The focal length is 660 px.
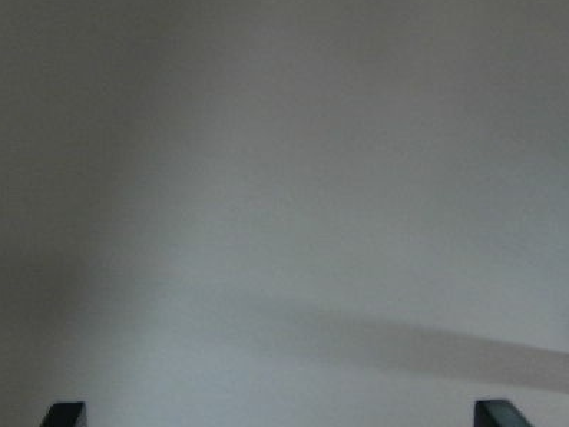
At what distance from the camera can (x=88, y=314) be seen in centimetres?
37.2

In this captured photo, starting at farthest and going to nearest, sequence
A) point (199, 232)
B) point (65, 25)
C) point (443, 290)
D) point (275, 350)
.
point (443, 290) > point (275, 350) > point (199, 232) > point (65, 25)

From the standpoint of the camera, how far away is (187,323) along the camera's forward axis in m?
0.417

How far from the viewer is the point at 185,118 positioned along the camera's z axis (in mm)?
384

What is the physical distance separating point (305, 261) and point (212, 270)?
0.223ft

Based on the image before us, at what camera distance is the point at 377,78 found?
18.11 inches

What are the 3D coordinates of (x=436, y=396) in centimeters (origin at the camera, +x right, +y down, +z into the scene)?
(12.3, 14.9, 56.4)

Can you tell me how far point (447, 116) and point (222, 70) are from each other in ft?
0.658

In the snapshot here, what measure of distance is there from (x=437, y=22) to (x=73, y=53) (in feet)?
0.886

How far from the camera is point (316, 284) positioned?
47.6 cm

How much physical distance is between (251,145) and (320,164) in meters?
0.055

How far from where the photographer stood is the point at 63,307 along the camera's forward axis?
36.2 cm

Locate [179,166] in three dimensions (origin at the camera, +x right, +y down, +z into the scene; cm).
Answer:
(-6.2, -2.7, 38.7)

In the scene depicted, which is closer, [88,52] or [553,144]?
[88,52]

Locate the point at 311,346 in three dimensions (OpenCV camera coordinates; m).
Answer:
(0.019, 0.094, 0.482)

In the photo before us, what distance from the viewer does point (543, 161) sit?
59.2cm

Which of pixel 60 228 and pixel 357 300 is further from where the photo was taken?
pixel 357 300

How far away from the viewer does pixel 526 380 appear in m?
0.625

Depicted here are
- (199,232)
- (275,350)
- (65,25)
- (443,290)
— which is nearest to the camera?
(65,25)

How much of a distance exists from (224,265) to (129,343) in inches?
2.99

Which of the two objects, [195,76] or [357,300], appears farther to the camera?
[357,300]

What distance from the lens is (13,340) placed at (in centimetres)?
34.3

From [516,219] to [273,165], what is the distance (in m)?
0.264
